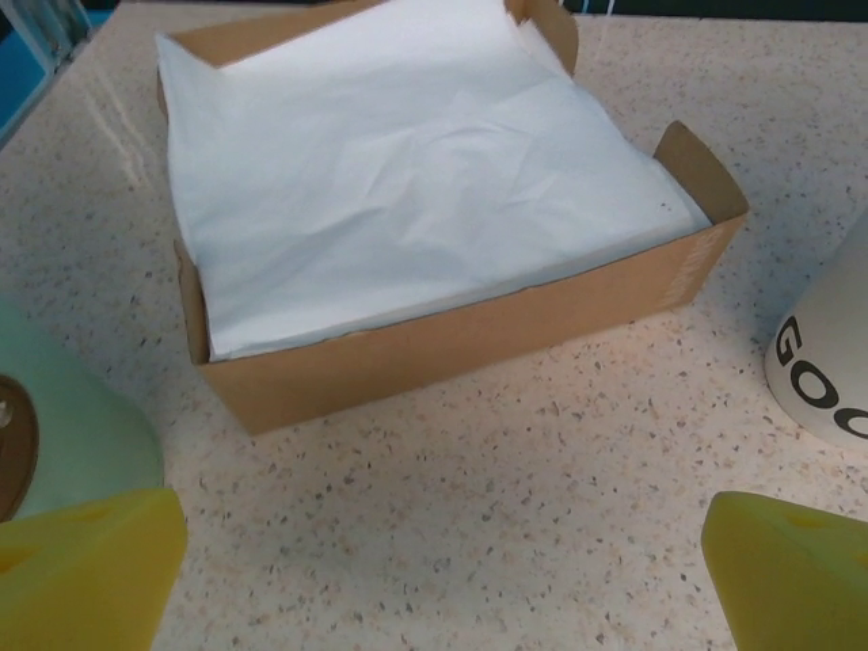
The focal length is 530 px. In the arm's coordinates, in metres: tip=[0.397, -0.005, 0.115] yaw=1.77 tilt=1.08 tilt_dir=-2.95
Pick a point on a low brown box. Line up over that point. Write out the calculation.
Low brown box: at (285, 387)
Going straight down, the gripper lands at: (437, 600)
Error right in the image ≈ -0.054 m
Error up in the image ≈ 0.062 m
Image right, in the arm's axes = (cos(yaw), sin(yaw)) = (cos(1.77), sin(1.77)) = (-0.198, 0.980)
Image up, in the arm's axes = (-sin(yaw), cos(yaw)) = (-0.980, -0.198)
Move = error right * image right + error up * image up = -0.054 * (-0.198, 0.980) + 0.062 * (-0.980, -0.198) = (-0.050, -0.065) m
Goal = tip + move = (0.397, -0.005) + (-0.050, -0.065) = (0.347, -0.070) m
Length of the move = sqrt((-0.050)^2 + (-0.065)^2) = 0.082 m
Already lined up (within 0.02 m)? 0.082 >= 0.02, so no
